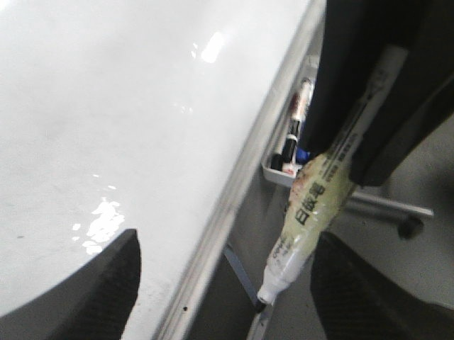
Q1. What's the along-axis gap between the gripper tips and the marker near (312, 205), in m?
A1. 0.022 metres

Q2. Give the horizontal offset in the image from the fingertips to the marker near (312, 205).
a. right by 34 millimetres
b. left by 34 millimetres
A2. a

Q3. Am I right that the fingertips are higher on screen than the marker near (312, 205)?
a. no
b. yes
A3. a

